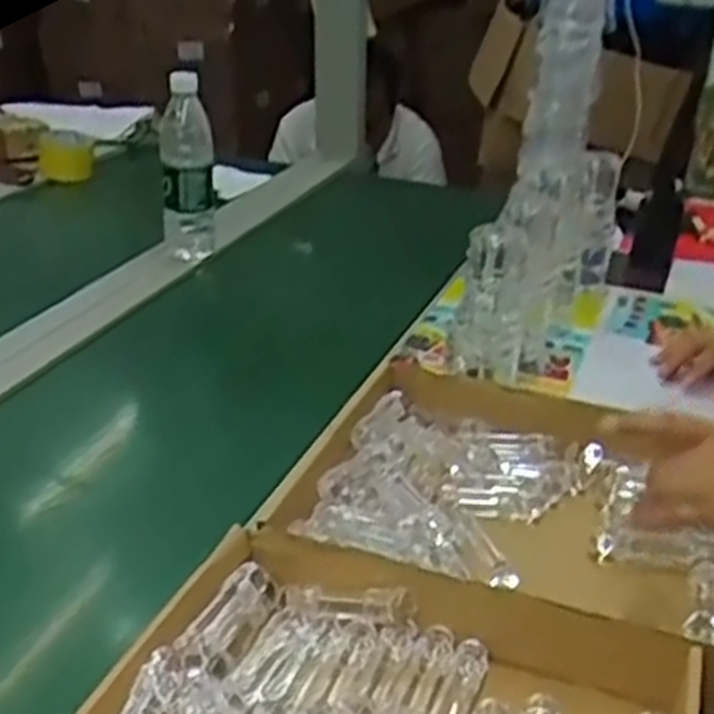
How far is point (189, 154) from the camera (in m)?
1.259
